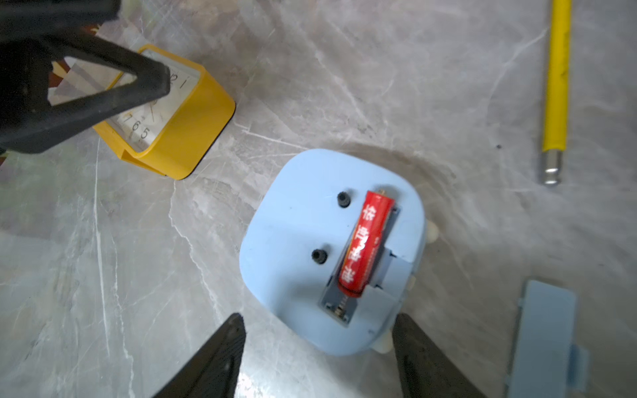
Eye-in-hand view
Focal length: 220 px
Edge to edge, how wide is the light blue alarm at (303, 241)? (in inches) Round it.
Somewhere near 4 inches.

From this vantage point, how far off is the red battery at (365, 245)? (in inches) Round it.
4 inches or so.

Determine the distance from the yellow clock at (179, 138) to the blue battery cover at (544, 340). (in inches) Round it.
roughly 11 inches

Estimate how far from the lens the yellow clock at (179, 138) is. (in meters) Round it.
It's about 0.20 meters away.

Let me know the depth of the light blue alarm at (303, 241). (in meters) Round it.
Roughly 0.12 meters from the viewpoint.

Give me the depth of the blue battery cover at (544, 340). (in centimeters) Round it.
The camera is 10 centimeters from the blue battery cover at (544, 340).

